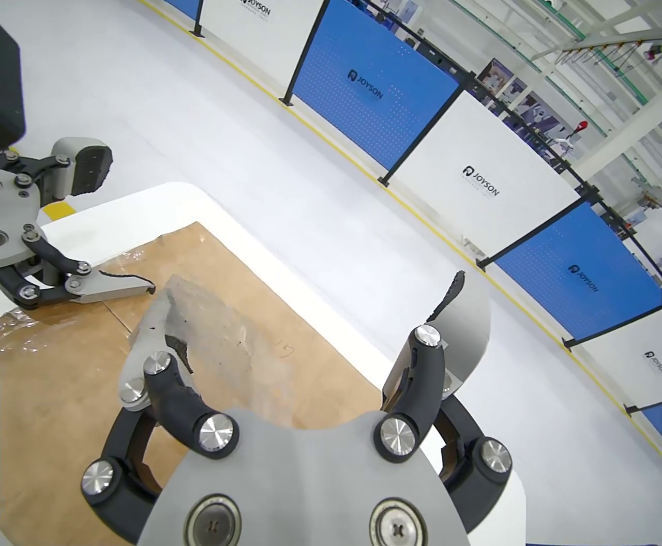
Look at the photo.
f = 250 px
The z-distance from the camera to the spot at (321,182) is 6.7 ft.
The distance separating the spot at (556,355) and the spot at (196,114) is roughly 13.2 ft.
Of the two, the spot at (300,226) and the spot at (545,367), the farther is the spot at (545,367).
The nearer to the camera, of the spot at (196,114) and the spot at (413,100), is the spot at (196,114).
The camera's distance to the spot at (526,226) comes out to 7.5 ft.
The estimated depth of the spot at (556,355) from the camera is 7.8 ft.
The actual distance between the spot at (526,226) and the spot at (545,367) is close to 4.4 ft.
